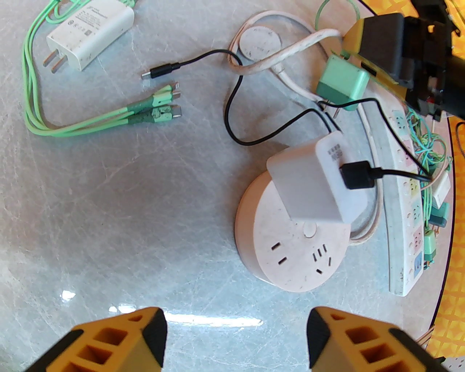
[request] If something struck the white charger on its right as seen in the photo, would the white charger move toward the middle or the edge of the frame?
[reply] The middle.
[request] Is `depth(the white charger) - depth(the green plug)` negative or positive?
[reply] Negative.
[request] Starting at the camera, which would the arm touch after the shorter straight move, the white charger or the green plug?
[reply] The white charger.
[request] Do you disagree or agree: the gripper isn't to the right of the green plug in the wrist camera image.
[reply] Agree.
